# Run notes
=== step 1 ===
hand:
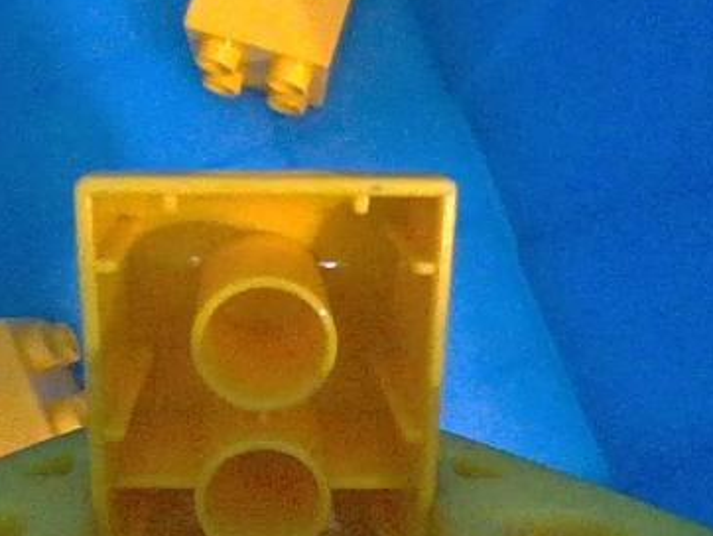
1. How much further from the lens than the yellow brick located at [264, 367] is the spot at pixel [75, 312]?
approx. 0.101 meters
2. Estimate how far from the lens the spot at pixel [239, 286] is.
approx. 0.066 meters
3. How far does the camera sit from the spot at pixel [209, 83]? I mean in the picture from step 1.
approx. 0.175 meters
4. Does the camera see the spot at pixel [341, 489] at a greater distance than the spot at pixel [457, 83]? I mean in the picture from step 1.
no
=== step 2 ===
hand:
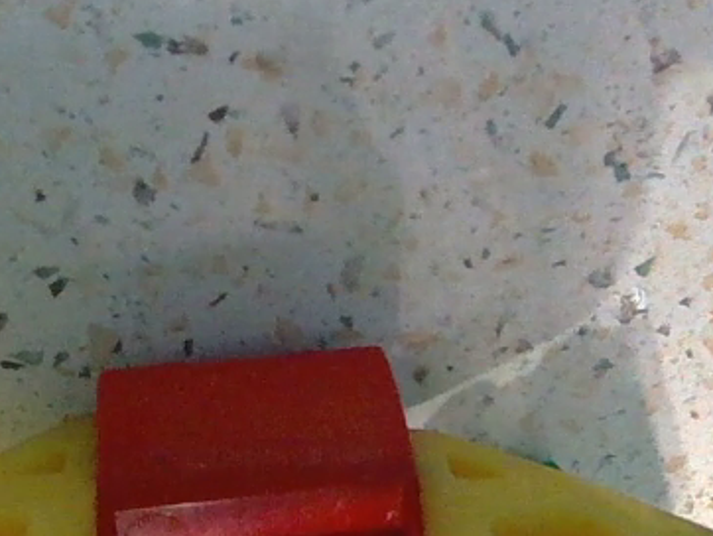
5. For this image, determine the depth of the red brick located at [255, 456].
approx. 0.077 meters
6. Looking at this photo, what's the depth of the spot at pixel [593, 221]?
approx. 0.097 meters
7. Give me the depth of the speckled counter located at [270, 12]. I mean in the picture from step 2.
approx. 0.071 meters
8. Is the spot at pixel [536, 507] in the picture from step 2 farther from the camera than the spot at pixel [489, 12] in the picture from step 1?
no
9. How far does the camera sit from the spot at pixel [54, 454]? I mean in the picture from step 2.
approx. 0.080 meters
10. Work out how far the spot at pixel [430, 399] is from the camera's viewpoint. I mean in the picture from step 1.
approx. 0.072 meters
